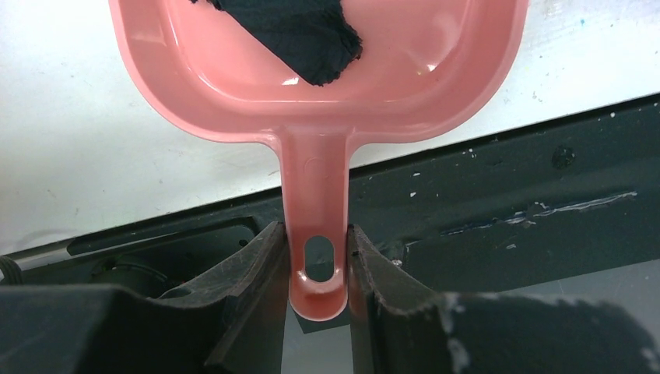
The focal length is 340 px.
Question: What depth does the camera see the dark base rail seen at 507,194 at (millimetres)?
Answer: about 229mm

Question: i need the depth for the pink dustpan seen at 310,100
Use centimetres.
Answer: about 14.7cm

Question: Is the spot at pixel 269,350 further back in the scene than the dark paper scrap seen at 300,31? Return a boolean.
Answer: false

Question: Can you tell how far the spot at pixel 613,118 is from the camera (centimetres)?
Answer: about 20.6cm

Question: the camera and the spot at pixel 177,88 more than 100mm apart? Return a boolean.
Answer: true

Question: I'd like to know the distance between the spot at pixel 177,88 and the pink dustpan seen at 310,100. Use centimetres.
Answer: about 5.4cm

